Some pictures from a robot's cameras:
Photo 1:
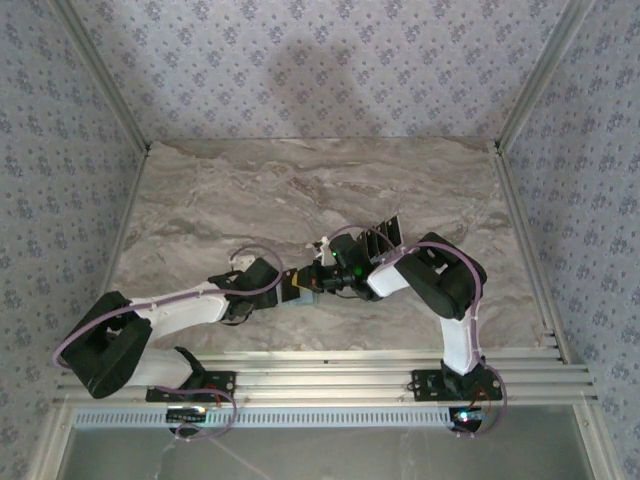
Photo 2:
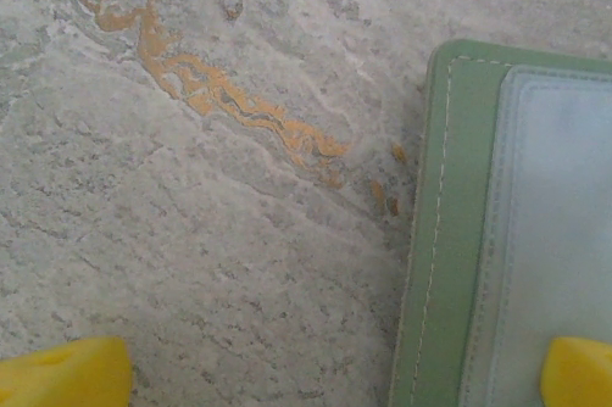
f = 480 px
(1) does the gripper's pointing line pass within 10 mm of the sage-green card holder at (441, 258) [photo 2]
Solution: No
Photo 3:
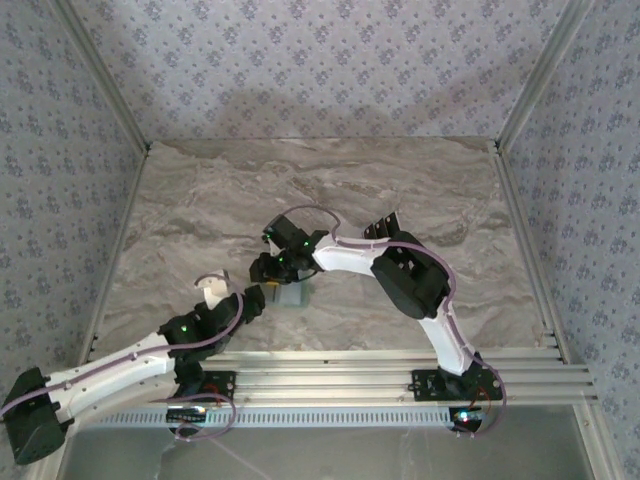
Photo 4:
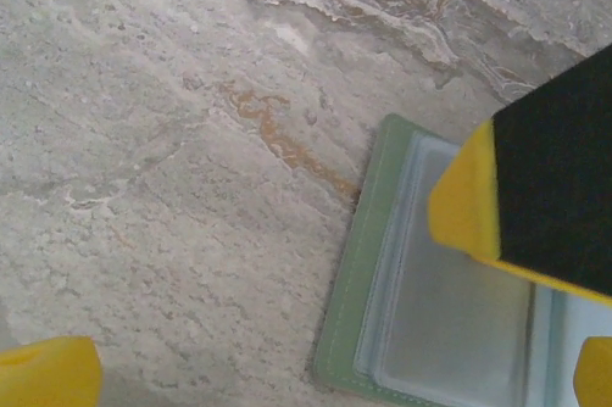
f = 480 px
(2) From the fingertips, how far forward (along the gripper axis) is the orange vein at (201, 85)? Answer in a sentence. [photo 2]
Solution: The approach depth from the fingertips to the orange vein at (201, 85) is about 30 mm.
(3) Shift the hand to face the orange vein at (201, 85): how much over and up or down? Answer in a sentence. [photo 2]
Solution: To face the orange vein at (201, 85) head-on, the hand should translate 29 mm to the left and 47 mm up.
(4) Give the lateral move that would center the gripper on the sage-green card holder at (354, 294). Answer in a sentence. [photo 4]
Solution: The left/right gap between the gripper fingers and the sage-green card holder at (354, 294) measures 6 mm to the right.
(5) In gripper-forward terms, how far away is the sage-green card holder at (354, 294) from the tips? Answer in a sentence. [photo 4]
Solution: Depth-wise, along the approach, the sage-green card holder at (354, 294) lies in front of the fingers by 67 mm.
